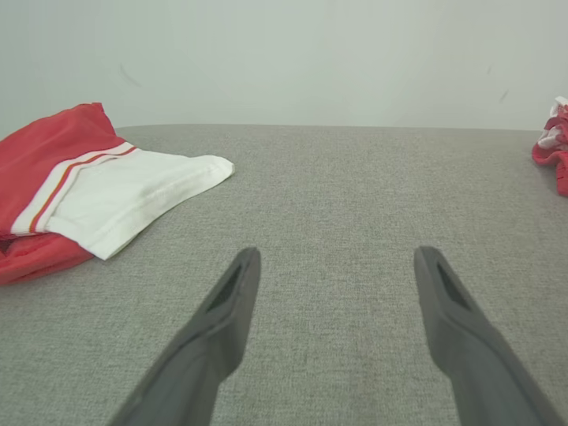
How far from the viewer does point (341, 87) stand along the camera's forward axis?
0.61m

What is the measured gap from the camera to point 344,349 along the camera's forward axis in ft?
0.63

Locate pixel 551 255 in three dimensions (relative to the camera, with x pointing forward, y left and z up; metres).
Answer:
(0.225, -0.173, -0.027)

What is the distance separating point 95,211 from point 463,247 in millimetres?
247

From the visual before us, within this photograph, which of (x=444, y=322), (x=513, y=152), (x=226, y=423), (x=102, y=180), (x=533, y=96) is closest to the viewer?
(x=444, y=322)

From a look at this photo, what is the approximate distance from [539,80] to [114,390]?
677mm

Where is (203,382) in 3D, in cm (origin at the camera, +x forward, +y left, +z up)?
(7.4, 1.6, -3.3)

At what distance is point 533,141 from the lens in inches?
15.13

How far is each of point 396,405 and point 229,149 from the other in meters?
0.30

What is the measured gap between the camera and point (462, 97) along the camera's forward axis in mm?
592

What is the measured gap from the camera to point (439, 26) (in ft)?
1.81

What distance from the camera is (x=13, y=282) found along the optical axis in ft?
0.84

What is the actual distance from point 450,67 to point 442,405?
548 millimetres

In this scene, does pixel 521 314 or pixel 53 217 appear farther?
pixel 53 217

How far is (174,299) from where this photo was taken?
231 millimetres

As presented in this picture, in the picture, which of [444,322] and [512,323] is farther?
[512,323]

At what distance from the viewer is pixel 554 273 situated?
0.21 m

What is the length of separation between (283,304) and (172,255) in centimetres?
8.8

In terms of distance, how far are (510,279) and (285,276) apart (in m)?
0.14

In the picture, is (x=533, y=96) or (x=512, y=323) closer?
(x=512, y=323)

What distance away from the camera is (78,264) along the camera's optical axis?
26.4 centimetres

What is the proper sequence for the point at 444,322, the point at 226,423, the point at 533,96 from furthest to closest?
1. the point at 533,96
2. the point at 226,423
3. the point at 444,322

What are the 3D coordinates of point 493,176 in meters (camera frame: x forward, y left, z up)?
(0.314, -0.182, 0.033)
